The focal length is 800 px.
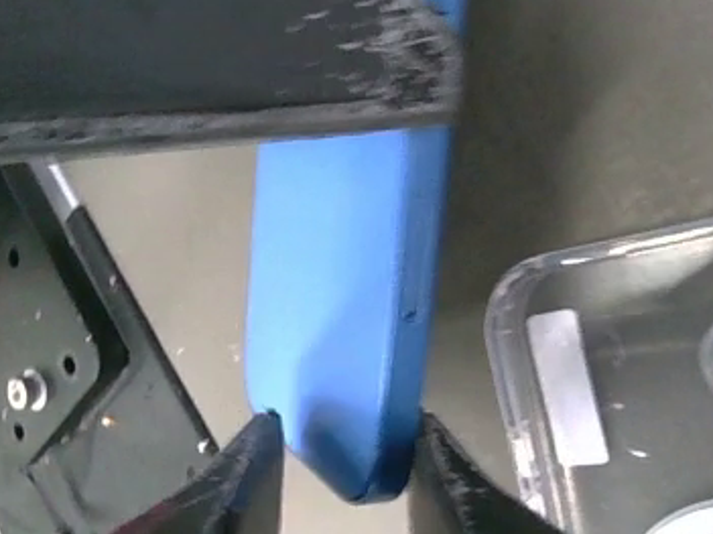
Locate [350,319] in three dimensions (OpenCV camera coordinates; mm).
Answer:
(-1, 9, 130)

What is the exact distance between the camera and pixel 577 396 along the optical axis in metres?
0.149

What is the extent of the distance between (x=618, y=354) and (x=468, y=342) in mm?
31

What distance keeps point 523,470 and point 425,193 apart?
0.068 m

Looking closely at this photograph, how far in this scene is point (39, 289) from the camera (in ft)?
0.790

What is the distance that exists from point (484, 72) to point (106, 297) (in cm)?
13.4

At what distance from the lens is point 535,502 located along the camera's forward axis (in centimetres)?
15.5

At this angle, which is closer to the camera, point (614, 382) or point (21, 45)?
point (21, 45)

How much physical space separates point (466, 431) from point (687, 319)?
51mm

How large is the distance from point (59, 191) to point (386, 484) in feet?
0.535

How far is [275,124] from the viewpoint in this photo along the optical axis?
99 mm

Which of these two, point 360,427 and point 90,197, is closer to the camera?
point 360,427

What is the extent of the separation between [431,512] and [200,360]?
126 millimetres

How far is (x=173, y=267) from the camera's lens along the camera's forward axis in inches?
8.50

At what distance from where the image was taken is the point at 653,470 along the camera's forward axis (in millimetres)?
141

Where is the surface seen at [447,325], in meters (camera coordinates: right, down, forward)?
(0.019, 0.012, 0.165)

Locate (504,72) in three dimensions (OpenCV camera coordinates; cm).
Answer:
(2.8, -3.7, 15.3)

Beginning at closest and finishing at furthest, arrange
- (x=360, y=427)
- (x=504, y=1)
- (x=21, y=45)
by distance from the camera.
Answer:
(x=21, y=45) < (x=360, y=427) < (x=504, y=1)

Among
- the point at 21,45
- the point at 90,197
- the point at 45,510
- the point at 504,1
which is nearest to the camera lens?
the point at 21,45

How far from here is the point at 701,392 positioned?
0.135 meters

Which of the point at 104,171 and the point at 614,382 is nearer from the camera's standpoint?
the point at 614,382

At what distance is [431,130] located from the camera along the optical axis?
0.119 m

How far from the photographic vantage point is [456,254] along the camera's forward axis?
0.163 metres
